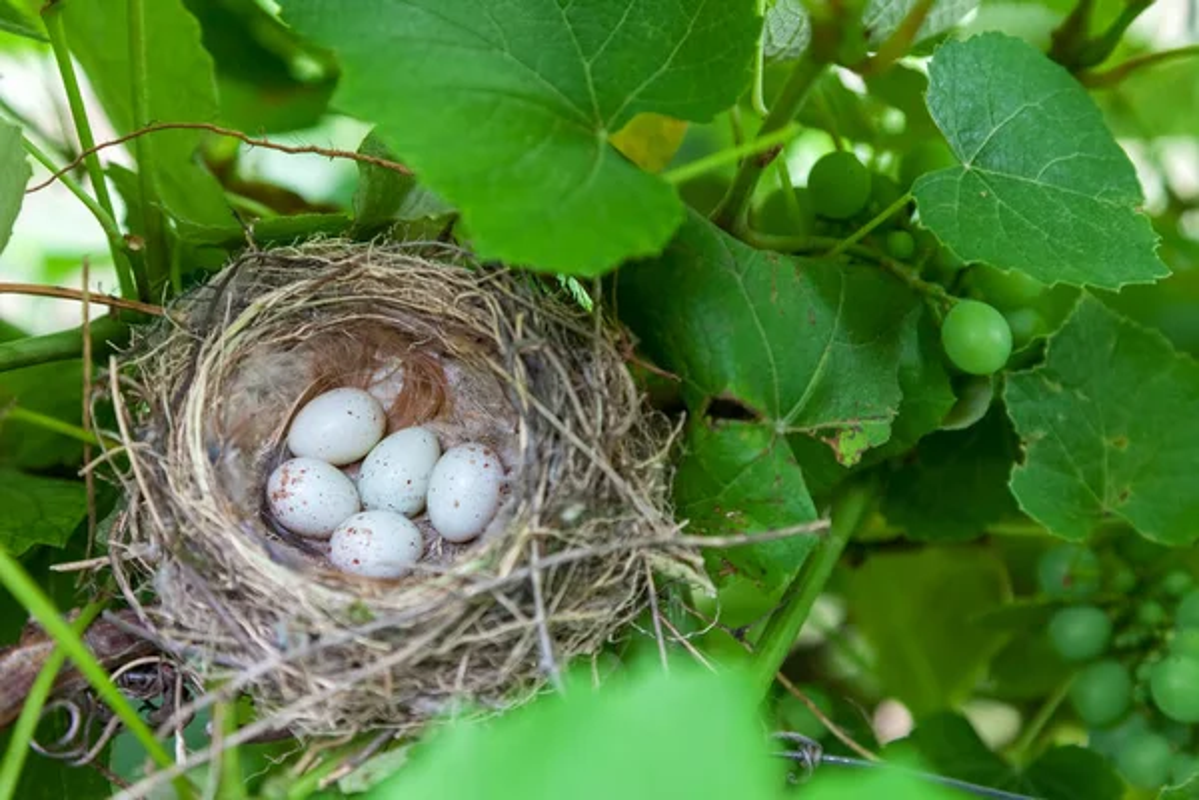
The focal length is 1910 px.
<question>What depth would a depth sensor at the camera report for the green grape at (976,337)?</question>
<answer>The camera is 32.6 cm from the green grape at (976,337).</answer>
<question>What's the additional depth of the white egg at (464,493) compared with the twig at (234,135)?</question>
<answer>Roughly 5.4 cm.</answer>
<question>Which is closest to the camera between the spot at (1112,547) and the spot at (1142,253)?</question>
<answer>Going with the spot at (1142,253).</answer>
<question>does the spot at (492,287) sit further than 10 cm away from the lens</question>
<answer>Yes.</answer>
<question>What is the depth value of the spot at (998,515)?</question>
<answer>Approximately 38.5 cm.</answer>
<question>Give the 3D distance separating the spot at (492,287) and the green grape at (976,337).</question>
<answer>approx 8.6 cm</answer>
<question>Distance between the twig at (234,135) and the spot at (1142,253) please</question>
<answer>I get 15.5 cm.</answer>
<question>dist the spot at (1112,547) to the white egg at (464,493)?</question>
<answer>Around 12.9 cm.</answer>
